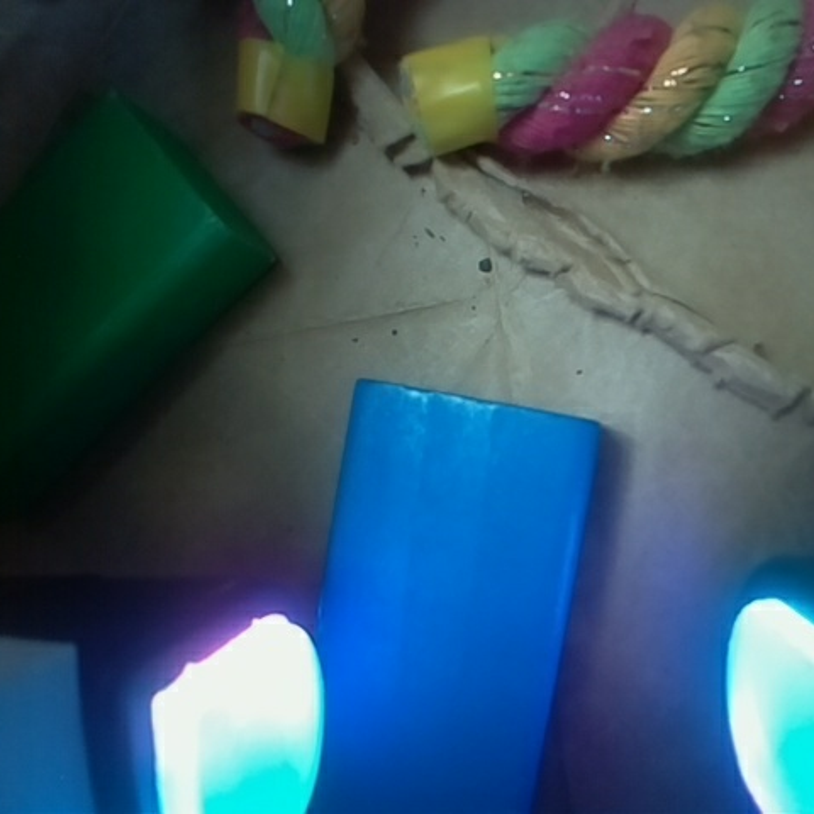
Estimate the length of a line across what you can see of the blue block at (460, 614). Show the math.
True span ≈ 3.4 cm
Opposite edges: (322, 592), (563, 632)
Span in pixels = sqrt((563 - 322)^2 + (632 - 592)^2) = 244 px
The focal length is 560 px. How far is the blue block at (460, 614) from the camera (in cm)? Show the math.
Distance = focal length * true span / span in pixels = 560 * 3.4 / 244 = 7.8 cm
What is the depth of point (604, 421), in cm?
8.9
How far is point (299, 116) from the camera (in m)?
0.09
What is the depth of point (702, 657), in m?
0.09
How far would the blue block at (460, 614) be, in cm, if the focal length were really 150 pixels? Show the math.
Distance = focal length * true span / span in pixels = 150 * 3.4 / 244 = 2.1 cm
